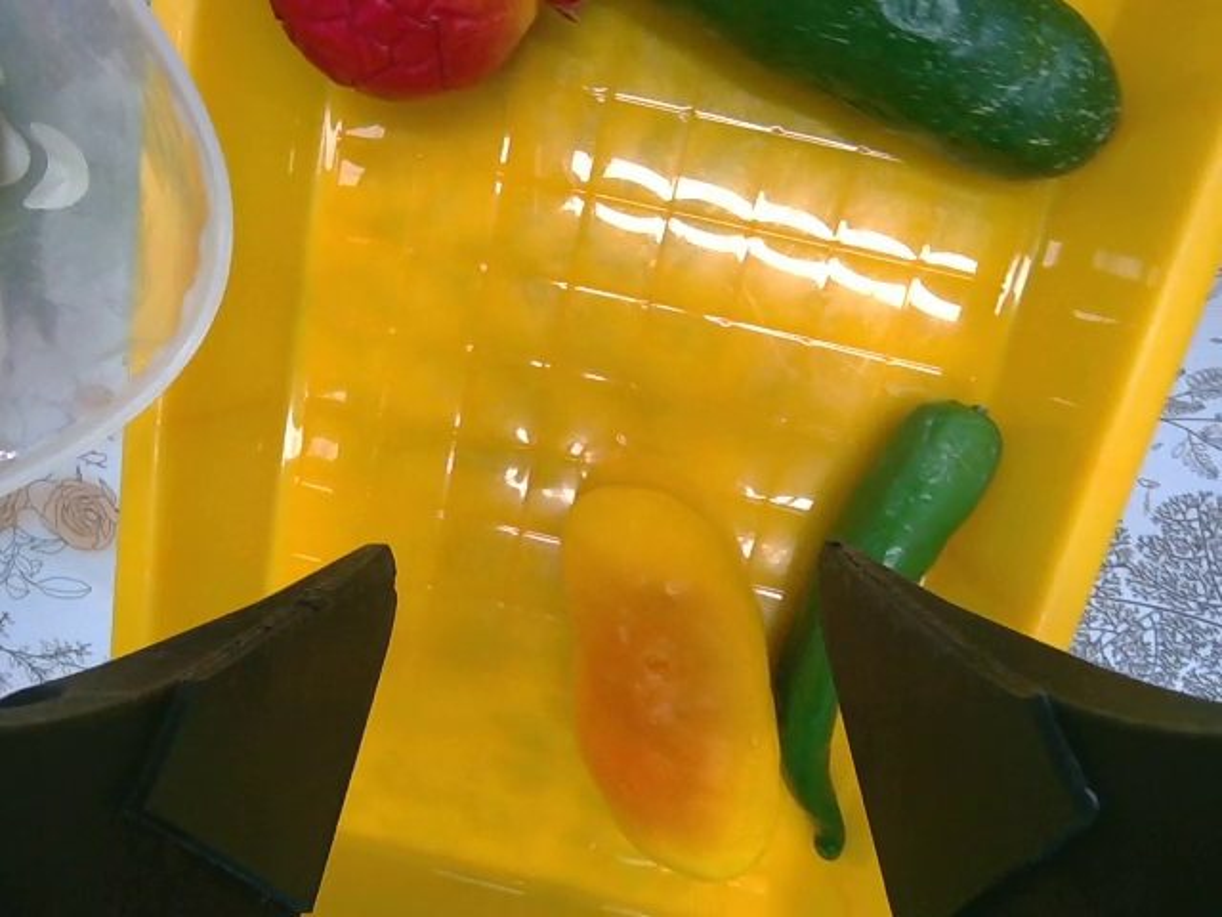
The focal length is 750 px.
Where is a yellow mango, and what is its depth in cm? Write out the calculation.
Position in the image: (676, 721)
Opposite edges: (655, 492), (690, 874)
Size in the image = √((690 - 655)² + (874 - 492)²) = 384 px
Actual size ≈ 11.0 cm
Depth = focal length · actual size / size in the image = 750 · 11.0 / 384 = 21.5 cm
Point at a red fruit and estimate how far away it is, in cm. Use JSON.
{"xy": [392, 48], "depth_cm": 17.1}
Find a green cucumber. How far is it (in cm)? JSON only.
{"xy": [1007, 81], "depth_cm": 17.8}
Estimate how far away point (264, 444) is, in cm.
24.0
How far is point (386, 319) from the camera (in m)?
0.24
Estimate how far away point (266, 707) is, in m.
0.09
